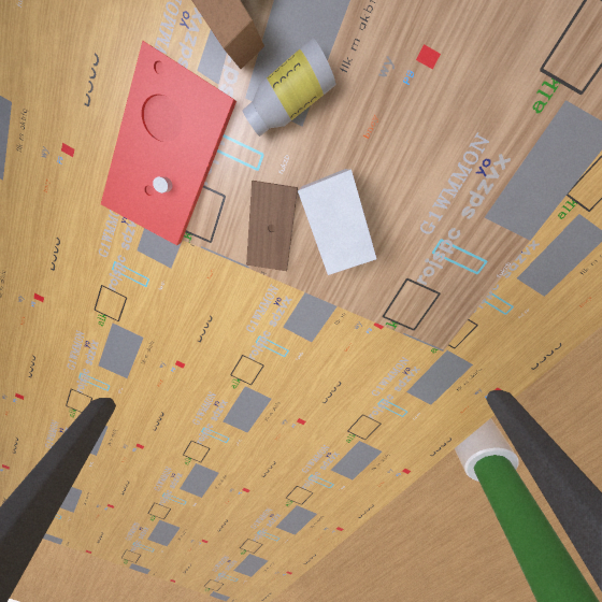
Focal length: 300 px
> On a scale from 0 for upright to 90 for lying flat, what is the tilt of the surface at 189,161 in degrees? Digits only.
90
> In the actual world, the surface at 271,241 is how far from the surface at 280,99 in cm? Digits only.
15.5
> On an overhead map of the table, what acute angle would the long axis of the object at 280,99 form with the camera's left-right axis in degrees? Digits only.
34
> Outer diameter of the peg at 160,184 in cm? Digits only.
1.8
